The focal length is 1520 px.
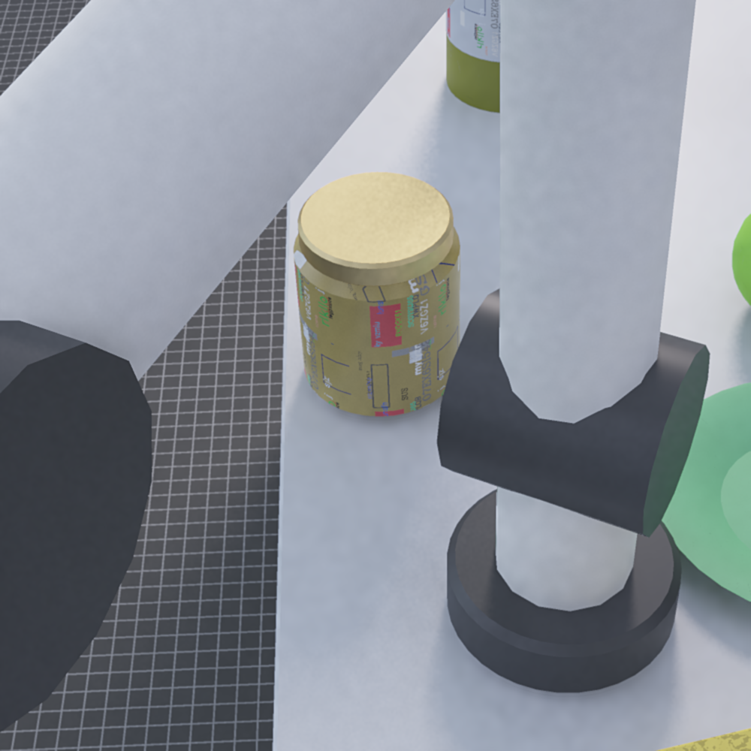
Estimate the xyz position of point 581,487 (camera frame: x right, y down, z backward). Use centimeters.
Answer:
(8.2, 4.5, -60.7)

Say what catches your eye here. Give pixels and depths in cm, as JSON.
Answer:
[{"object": "jar", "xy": [378, 292], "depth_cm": 76.2}]

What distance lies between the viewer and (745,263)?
0.84 m

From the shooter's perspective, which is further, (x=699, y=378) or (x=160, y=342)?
(x=699, y=378)

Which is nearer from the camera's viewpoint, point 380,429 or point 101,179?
point 101,179

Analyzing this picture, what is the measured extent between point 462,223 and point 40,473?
0.67 metres

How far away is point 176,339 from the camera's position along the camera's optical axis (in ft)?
6.45

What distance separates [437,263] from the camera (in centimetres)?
76.9

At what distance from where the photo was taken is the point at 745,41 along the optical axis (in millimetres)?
1086

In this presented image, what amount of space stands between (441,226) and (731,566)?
0.22 m

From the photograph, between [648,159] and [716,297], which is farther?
[716,297]

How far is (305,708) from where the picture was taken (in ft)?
2.27

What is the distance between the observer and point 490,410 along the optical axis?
61.2 centimetres

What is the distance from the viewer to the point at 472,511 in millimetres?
729

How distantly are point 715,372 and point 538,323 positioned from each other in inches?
11.87

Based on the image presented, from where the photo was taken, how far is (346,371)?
2.626ft

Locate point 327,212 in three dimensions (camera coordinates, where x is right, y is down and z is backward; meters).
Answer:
(-0.025, -0.084, -0.783)

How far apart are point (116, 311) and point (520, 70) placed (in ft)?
0.74
